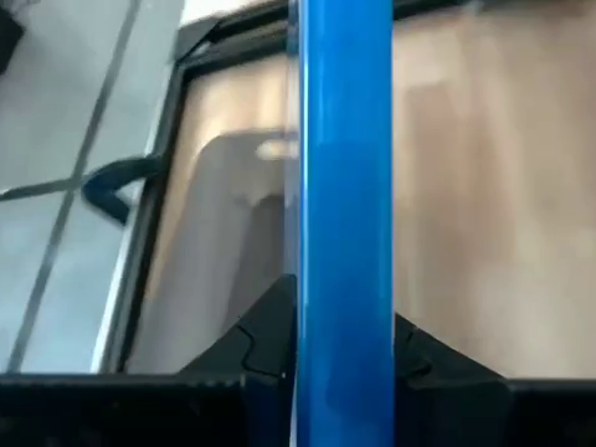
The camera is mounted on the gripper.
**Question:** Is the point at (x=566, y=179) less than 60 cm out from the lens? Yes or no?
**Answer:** Yes.

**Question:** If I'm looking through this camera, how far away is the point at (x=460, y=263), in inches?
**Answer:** 11.4

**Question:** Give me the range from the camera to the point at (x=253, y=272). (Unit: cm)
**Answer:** 31.8

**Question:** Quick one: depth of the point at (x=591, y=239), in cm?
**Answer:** 26.9

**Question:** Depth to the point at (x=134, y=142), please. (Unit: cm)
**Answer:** 209.2

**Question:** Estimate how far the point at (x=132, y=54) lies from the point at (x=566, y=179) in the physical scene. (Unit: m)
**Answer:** 2.785

